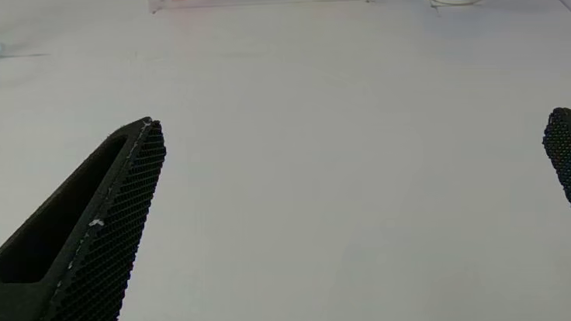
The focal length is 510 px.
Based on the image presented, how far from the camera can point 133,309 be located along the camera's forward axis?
10.23 inches

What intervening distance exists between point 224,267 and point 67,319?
200 mm

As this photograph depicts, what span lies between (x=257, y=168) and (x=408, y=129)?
0.11 meters

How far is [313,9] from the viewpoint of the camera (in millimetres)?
525

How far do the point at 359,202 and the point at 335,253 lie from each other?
0.04 m

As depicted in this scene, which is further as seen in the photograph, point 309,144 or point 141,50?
point 141,50

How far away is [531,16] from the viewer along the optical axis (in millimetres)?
479

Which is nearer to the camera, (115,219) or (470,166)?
(115,219)

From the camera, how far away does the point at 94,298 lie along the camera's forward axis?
3.46 inches

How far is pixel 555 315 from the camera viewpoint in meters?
0.23

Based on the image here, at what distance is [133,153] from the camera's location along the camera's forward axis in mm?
108

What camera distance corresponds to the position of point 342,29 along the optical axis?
1.593ft

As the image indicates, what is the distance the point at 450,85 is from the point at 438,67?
0.03 meters

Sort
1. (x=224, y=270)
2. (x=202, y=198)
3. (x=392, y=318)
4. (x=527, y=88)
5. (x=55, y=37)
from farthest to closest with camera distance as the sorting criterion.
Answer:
1. (x=55, y=37)
2. (x=527, y=88)
3. (x=202, y=198)
4. (x=224, y=270)
5. (x=392, y=318)

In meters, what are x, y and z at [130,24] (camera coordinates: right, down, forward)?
(-0.159, -0.141, 0.528)

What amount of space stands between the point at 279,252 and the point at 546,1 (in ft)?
1.35

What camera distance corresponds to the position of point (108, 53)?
48.1 centimetres

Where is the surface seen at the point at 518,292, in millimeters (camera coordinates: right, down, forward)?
(117, 66, 247)

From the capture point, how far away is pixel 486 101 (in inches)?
14.79

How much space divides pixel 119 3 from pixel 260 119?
29.4cm

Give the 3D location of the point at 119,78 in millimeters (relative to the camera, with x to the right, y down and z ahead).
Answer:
(-141, -70, 441)

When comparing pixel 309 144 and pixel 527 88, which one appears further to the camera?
pixel 527 88

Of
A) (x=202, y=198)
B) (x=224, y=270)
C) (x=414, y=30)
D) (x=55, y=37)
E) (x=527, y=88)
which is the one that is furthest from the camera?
(x=55, y=37)
